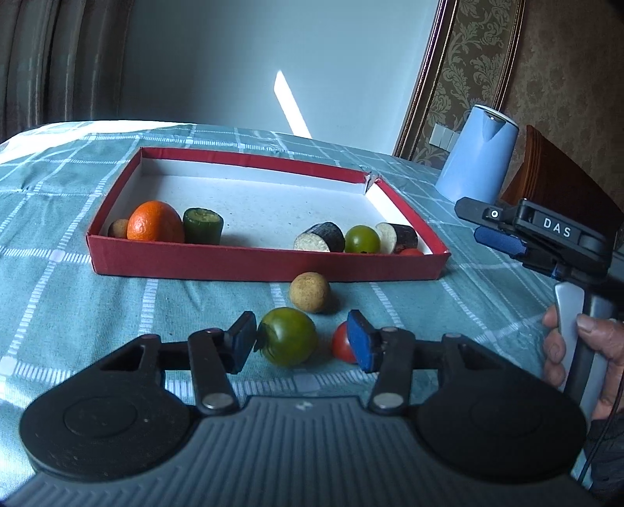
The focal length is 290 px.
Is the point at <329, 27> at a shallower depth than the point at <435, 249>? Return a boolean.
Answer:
False
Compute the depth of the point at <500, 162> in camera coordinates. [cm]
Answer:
47.6 cm.
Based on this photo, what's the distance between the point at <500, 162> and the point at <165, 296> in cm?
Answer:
61.4 cm.
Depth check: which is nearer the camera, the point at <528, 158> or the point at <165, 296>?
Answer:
The point at <165, 296>.
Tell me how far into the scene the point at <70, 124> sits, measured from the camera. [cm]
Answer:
40.9 cm.
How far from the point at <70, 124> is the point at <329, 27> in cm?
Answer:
92.3 cm.
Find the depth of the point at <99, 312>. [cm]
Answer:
14.1 cm.
